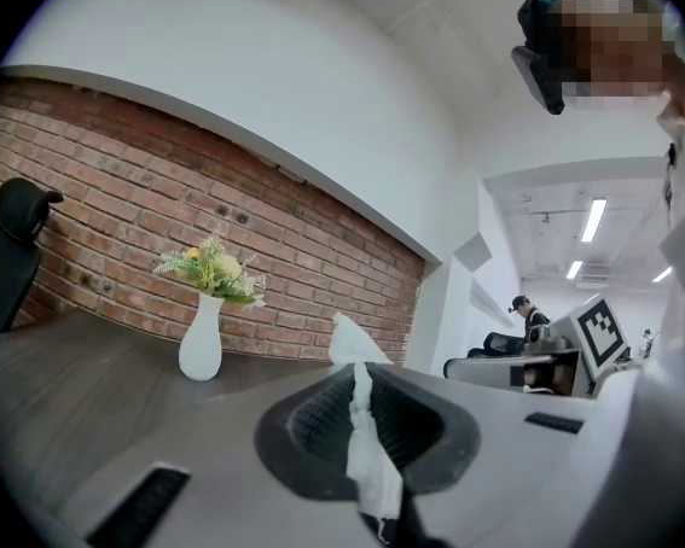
> Of the spot at [500, 257] and the spot at [294, 225], which has the smaller depth?
That's the spot at [294, 225].
> Is the separation between the spot at [262, 372] and the camera under 40 in?
Yes
> I wonder if the spot at [205, 332] is further away from the camera than the spot at [505, 289].
No
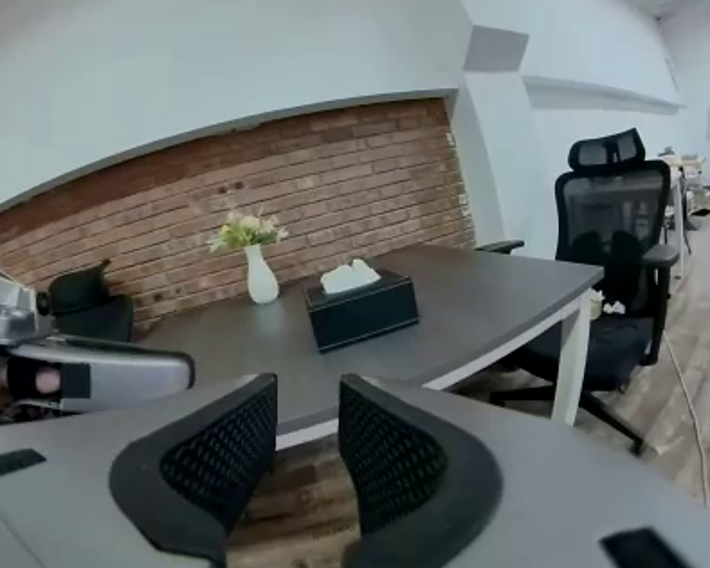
> Of the spot at [456, 222] and the spot at [137, 181], which has the smaller depth?
That's the spot at [137, 181].
> Is the separation between the spot at [318, 249] and the camera under 100 in?
Yes
> I wonder if the spot at [348, 139] is further away from the camera than the spot at [473, 343].
Yes
